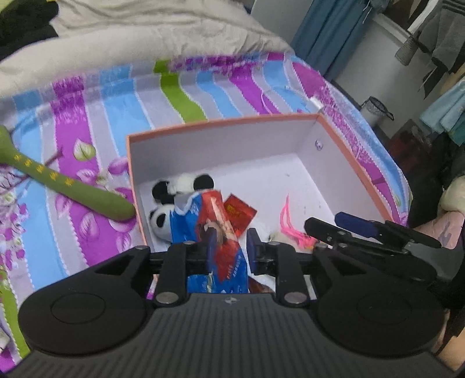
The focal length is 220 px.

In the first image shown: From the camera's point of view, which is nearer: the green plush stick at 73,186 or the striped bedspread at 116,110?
It's the green plush stick.

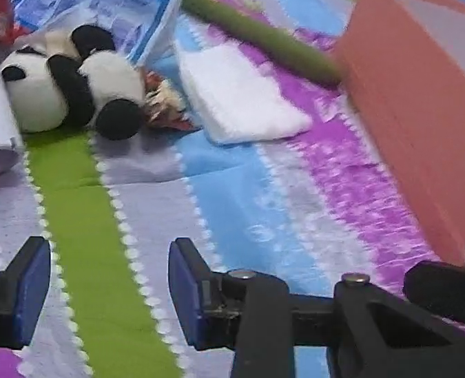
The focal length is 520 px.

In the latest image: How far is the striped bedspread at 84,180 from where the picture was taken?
I'd estimate 33.4 cm.

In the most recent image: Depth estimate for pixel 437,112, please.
Maybe 40.1 cm.

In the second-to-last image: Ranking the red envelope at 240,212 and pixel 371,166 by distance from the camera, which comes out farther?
Pixel 371,166 is the farther one.

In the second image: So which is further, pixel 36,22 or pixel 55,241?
It's pixel 36,22.

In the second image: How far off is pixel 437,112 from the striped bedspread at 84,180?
My estimate is 28.4 cm.

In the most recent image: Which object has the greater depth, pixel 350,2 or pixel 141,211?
Probably pixel 350,2.

